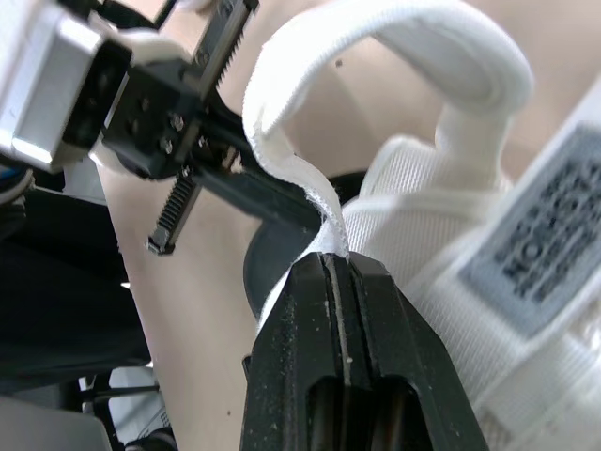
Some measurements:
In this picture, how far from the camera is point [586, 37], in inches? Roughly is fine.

5

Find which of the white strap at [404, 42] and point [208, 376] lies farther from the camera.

point [208, 376]

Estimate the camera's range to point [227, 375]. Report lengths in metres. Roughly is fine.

0.19

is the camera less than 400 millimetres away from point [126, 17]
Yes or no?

Yes

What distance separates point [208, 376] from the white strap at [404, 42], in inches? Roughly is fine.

7

